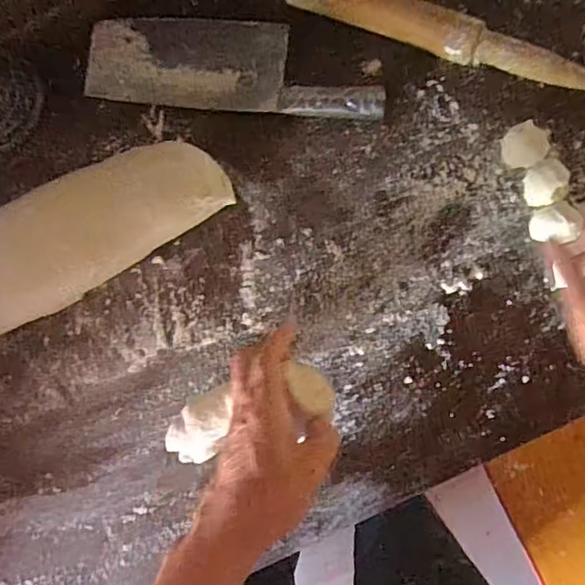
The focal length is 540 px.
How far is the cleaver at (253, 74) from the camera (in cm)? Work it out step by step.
Opposite edges: (87, 67), (384, 87)
Physical size ≈ 28.7 cm
Apparent size = √((384 - 87)² + (87 - 67)²) = 298 px
Distance = focal length × physical size / apparent size = 540 × 28.7 / 298 = 52.0 cm
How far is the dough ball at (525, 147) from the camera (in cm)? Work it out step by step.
Opposite edges: (500, 144), (551, 144)
Physical size ≈ 4.8 cm
Apparent size = 551 - 500 = 51 px
Distance = focal length × physical size / apparent size = 540 × 4.8 / 51 = 50.8 cm
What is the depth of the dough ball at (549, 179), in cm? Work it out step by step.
Opposite edges: (546, 158), (546, 205)
Physical size ≈ 4.5 cm
Apparent size = 205 - 158 = 47 px
Distance = focal length × physical size / apparent size = 540 × 4.5 / 47 = 51.7 cm
